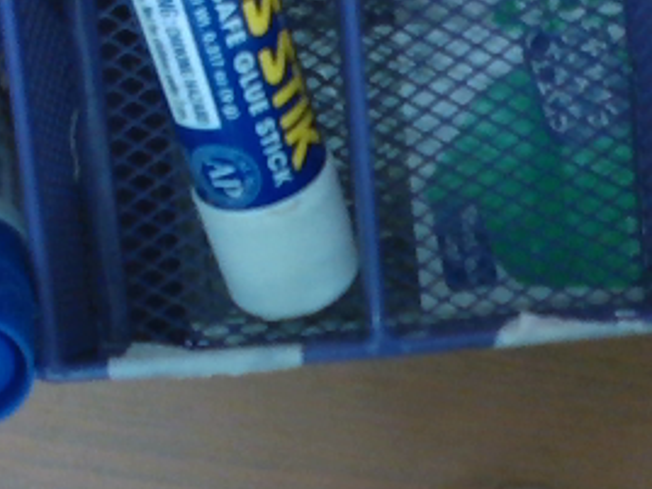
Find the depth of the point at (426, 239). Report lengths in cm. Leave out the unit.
25.5
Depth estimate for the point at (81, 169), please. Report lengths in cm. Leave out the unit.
21.7
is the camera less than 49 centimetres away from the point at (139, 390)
yes
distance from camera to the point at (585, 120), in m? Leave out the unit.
0.254
